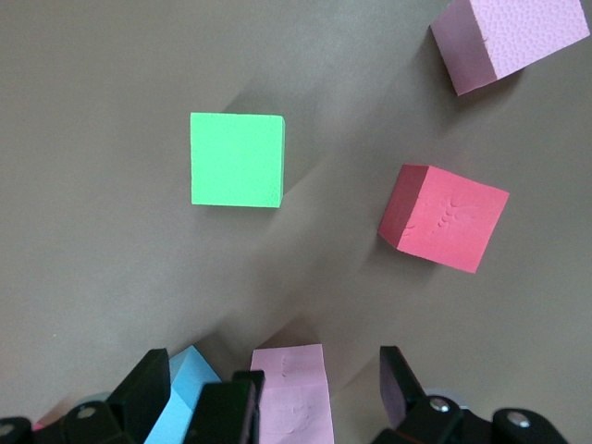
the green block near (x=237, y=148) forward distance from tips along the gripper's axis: 8.3 cm
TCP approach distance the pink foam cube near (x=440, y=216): 8.8 cm
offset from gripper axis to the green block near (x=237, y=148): 2.8 cm to the left / 10.0 cm up
